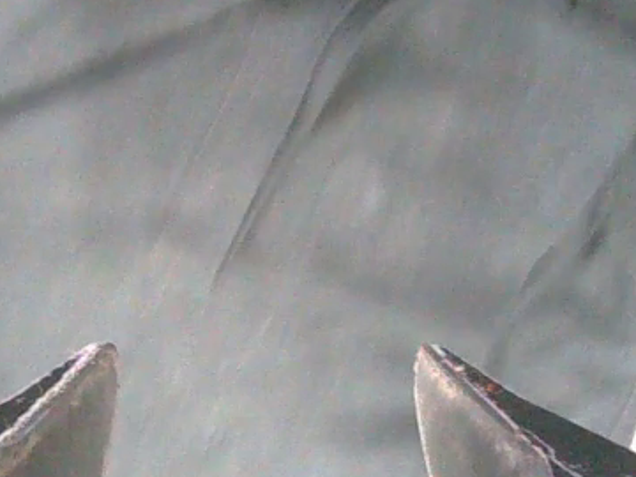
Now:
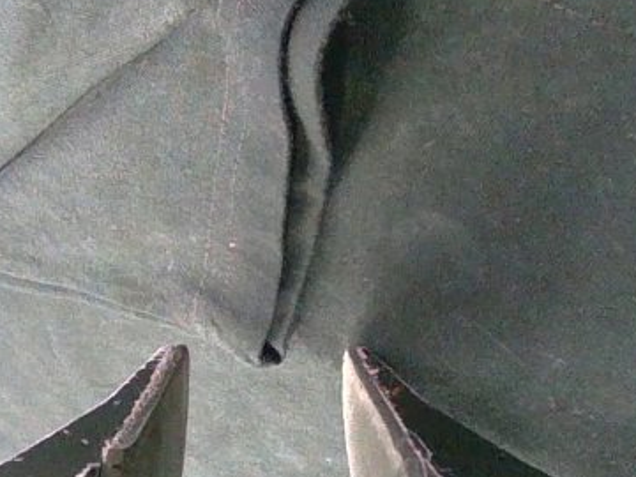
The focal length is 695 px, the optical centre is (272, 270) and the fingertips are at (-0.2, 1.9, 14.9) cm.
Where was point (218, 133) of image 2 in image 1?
[221, 105]
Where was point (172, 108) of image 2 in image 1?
[177, 85]
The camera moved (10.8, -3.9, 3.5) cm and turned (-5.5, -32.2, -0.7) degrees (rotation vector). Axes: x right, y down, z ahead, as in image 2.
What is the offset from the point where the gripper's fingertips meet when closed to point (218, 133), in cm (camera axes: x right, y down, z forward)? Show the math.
In image 1: (221, 105)
Lens distortion: small
With the camera's turn undone = (221, 105) rotated by (5.5, 32.2, 0.7) degrees = (650, 6)
Disparity in x = 650 - 218 = 432 px
Pixels from centre = 650 - 272 = 378 px
Depth = (focal length · move right - pixels from centre · move ahead) / disparity = (695 · 10.8 - 378 · 3.5) / 432 = (7506 - 1323) / 432 = 6183 / 432 = 14.3 cm
Right of the camera = (x - centre x) · depth / focal length = (218 - 272) · 14.3 / 695 = -1.1 cm
Down from the camera = (y - centre y) · depth / focal length = (133 - 270) · 14.3 / 695 = -2.8 cm
From the fingertips = (right, down, depth) - fingertips = (-1.1, -2.8, 14.3) - (-0.2, 1.9, 14.9) = (-0.9, -4.7, -0.6) cm
Between the fingers? no
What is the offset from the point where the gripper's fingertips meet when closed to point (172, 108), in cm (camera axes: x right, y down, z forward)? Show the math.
In image 1: (177, 85)
Lens distortion: small
With the camera's turn undone = (177, 85) rotated by (5.5, 32.2, 0.7) degrees = (595, -9)
Disparity in x = 595 - 172 = 423 px
Pixels from centre = 595 - 272 = 323 px
Depth = (focal length · move right - pixels from centre · move ahead) / disparity = (695 · 10.8 - 323 · 3.5) / 423 = (7506 - 1130.5) / 423 = 6375.5 / 423 = 15.1 cm
Right of the camera = (x - centre x) · depth / focal length = (172 - 272) · 15.1 / 695 = -2.2 cm
Down from the camera = (y - centre y) · depth / focal length = (108 - 270) · 15.1 / 695 = -3.5 cm
From the fingertips = (right, down, depth) - fingertips = (-2.2, -3.5, 15.1) - (-0.2, 1.9, 14.9) = (-2.0, -5.4, 0.2) cm
Between the fingers? no
